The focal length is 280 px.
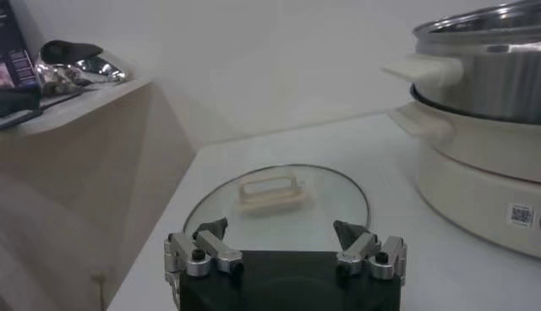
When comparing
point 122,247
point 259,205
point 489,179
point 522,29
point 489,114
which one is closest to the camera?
point 522,29

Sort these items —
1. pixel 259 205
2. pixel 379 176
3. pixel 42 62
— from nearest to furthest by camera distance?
1. pixel 259 205
2. pixel 379 176
3. pixel 42 62

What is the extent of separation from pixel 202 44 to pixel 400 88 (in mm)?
481

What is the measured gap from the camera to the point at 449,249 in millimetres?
309

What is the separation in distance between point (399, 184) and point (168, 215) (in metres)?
0.381

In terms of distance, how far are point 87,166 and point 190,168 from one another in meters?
0.384

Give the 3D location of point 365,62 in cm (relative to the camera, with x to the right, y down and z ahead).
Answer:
(21.9, -22.1, 64.8)

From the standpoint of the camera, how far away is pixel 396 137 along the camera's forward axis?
565mm

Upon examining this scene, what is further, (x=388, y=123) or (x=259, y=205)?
(x=388, y=123)

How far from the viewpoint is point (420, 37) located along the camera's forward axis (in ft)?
0.968

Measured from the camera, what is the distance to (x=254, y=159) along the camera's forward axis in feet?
1.989

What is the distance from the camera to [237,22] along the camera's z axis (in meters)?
0.622

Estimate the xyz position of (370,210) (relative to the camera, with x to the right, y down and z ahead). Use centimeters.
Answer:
(13.9, 7.6, 39.2)

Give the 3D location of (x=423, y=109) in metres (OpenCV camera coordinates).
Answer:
(0.171, -0.053, 0.311)

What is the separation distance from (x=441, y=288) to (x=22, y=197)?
1.089 meters

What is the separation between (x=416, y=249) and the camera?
1.047ft

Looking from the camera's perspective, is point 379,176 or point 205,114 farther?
point 205,114

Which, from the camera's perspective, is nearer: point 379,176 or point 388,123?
point 379,176

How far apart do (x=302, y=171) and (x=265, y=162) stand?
3.85 inches

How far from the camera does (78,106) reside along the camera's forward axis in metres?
0.435

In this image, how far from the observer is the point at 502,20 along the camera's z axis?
373 mm

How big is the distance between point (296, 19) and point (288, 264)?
0.590m

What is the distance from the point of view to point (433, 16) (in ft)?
1.970
